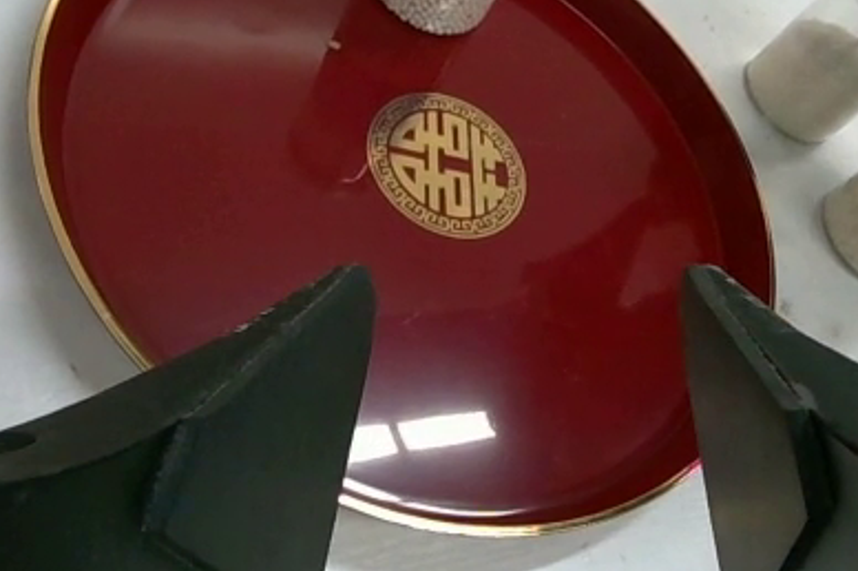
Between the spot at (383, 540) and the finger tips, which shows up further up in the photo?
The finger tips.

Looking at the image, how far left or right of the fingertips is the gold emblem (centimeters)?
Left 3.8cm.

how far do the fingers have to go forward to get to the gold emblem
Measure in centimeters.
Approx. 15.0cm.

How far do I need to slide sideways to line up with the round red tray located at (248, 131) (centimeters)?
Left 10.5cm.

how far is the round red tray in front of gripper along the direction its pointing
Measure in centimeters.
Approx. 13.4cm.

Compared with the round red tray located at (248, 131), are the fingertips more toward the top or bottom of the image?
Bottom.

